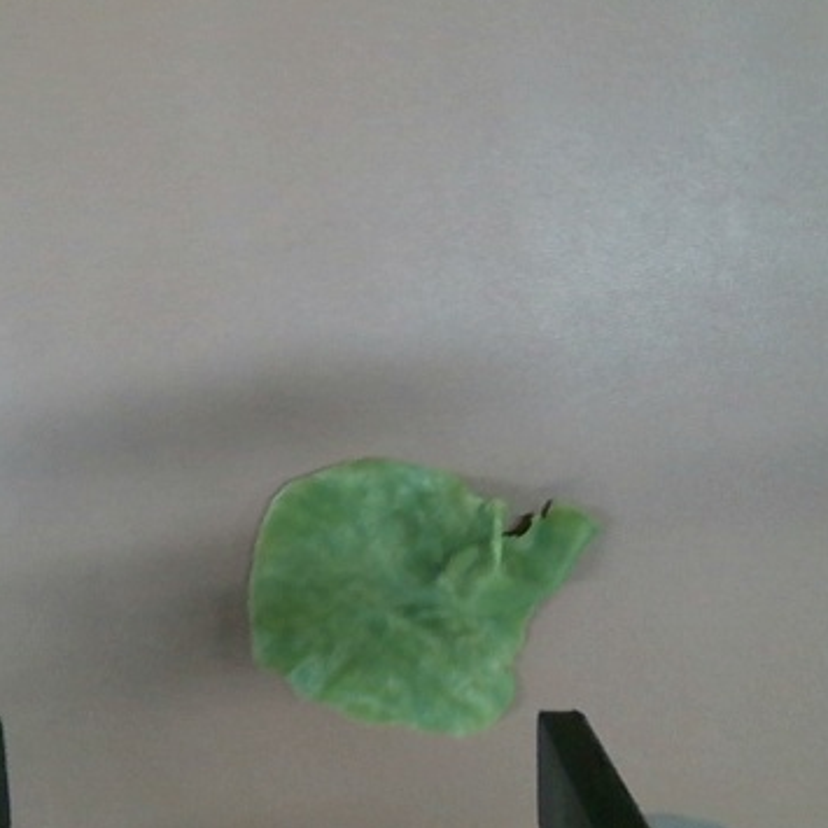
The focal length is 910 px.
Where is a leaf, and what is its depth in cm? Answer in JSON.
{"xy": [400, 593], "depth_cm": 35.0}
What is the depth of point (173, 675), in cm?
36.2
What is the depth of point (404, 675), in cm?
35.2
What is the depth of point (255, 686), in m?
0.359
